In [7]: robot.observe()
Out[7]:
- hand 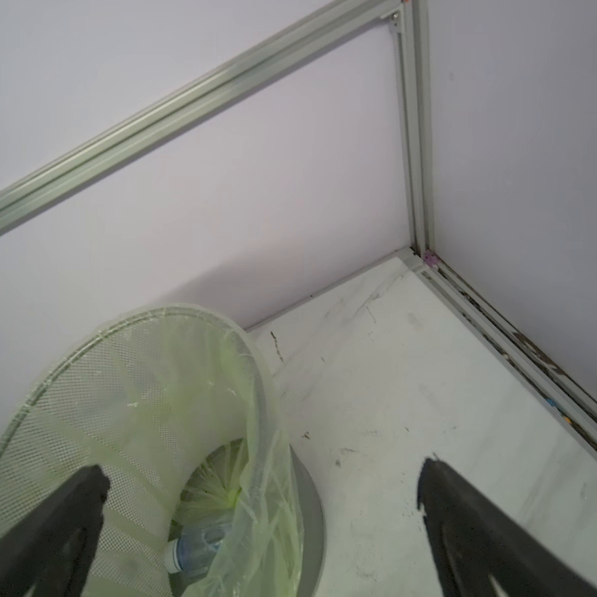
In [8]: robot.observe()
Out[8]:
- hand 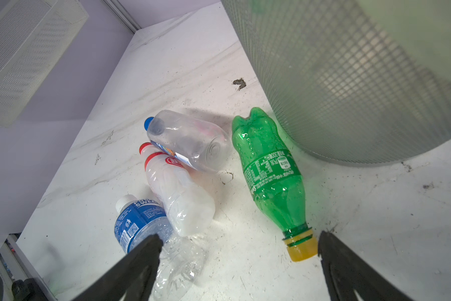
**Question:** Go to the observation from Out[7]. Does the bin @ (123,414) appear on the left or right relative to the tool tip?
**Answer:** Left, as far as I can tell.

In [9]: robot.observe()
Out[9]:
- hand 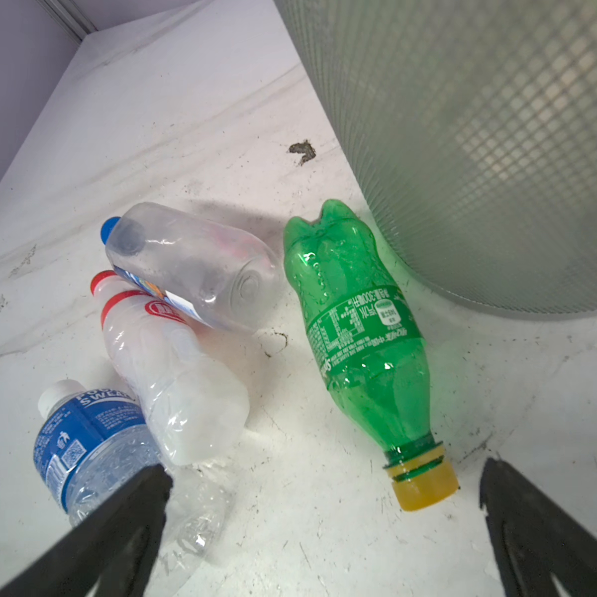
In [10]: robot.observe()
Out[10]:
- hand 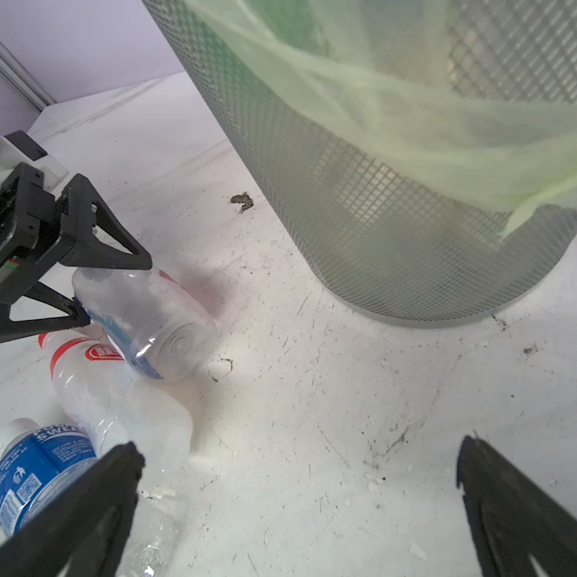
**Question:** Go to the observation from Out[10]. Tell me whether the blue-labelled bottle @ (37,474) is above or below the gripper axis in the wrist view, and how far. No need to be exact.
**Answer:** Just 12 cm down.

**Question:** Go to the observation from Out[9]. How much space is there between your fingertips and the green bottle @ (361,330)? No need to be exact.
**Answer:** Around 8 cm to the green bottle @ (361,330).

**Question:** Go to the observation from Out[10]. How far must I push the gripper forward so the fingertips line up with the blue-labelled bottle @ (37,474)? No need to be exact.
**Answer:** The blue-labelled bottle @ (37,474): 7 cm.

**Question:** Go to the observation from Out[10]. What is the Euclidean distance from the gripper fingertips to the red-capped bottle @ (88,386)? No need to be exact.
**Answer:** About 21 cm from the red-capped bottle @ (88,386).

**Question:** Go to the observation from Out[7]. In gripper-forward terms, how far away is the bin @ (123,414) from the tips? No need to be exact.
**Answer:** Estimated 22 cm.

